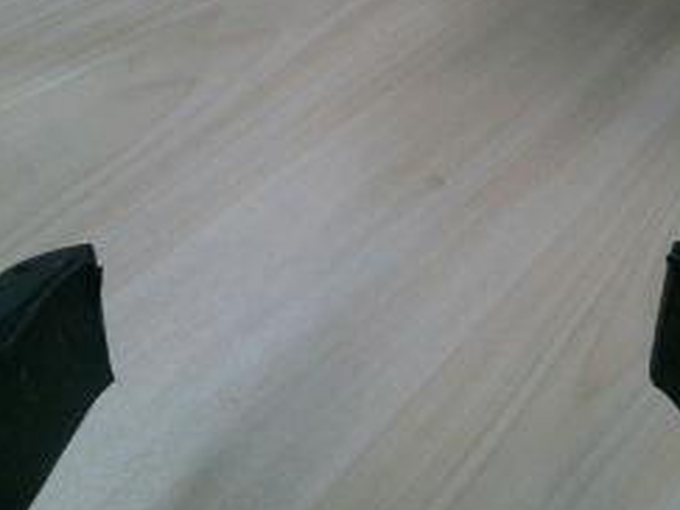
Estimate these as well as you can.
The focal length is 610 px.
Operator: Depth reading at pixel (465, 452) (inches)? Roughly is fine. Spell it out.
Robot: Seven inches.
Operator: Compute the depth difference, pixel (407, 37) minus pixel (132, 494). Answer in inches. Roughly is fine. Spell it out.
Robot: Three inches.
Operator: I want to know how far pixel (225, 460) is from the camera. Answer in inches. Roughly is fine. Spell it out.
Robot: Six inches.
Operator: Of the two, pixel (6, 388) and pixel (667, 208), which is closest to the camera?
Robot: Pixel (6, 388).
